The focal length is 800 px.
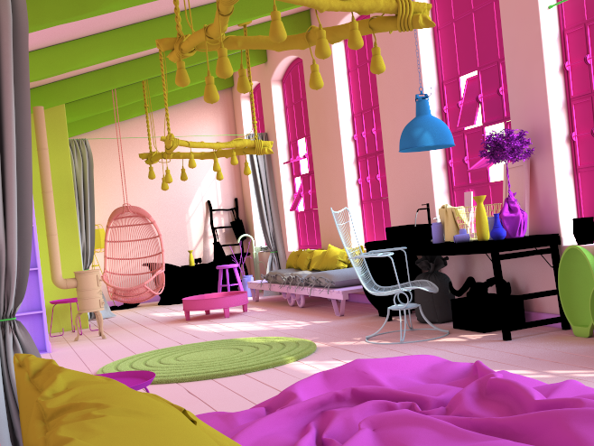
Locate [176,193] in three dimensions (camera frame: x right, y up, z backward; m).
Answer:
(-2.21, 0.54, -14.90)

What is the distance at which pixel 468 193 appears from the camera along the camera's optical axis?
8319 millimetres

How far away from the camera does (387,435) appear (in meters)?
2.57

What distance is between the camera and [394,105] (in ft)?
30.4

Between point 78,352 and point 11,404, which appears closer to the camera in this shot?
point 11,404

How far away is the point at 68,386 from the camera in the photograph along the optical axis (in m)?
1.92

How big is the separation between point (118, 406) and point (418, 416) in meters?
1.23

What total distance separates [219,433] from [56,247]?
7.62 metres

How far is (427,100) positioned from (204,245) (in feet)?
27.4

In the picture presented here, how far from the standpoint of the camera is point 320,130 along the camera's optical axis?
11403 mm

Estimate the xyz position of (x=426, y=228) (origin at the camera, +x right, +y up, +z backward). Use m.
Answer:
(1.27, -0.06, -7.81)

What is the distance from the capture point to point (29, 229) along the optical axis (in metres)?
4.51

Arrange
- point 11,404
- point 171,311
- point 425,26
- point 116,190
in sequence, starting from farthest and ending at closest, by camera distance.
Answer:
point 116,190 → point 171,311 → point 425,26 → point 11,404

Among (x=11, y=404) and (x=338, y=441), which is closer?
(x=338, y=441)

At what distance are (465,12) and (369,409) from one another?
6.12 meters

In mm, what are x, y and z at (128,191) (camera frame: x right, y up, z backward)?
(-3021, 557, -14602)

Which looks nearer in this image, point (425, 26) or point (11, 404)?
point (11, 404)

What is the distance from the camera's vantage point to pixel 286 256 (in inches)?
524

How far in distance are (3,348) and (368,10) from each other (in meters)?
2.93

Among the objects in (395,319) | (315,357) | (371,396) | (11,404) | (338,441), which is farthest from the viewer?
(395,319)

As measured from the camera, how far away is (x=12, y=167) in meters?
4.43

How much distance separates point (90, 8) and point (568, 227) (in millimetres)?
4274

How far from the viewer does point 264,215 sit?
44.0 feet
